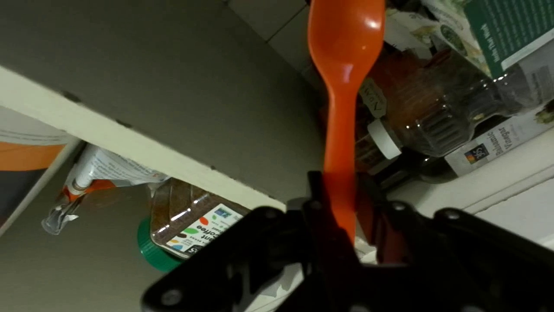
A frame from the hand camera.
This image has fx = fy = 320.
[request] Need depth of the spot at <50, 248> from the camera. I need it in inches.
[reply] Looking through the camera, the spot at <50, 248> is about 14.2 in away.
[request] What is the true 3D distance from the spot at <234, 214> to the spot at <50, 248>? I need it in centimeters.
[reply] Going straight from the spot at <234, 214> to the spot at <50, 248> covers 25.9 cm.
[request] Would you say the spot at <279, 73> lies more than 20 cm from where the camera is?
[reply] Yes
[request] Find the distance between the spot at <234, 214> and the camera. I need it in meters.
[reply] Measured from the camera, the spot at <234, 214> is 0.247 m away.
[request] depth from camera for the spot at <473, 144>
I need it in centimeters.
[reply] In camera coordinates, the spot at <473, 144> has a depth of 30.8 cm.
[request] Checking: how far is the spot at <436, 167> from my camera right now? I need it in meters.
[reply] The spot at <436, 167> sits 0.332 m from the camera.
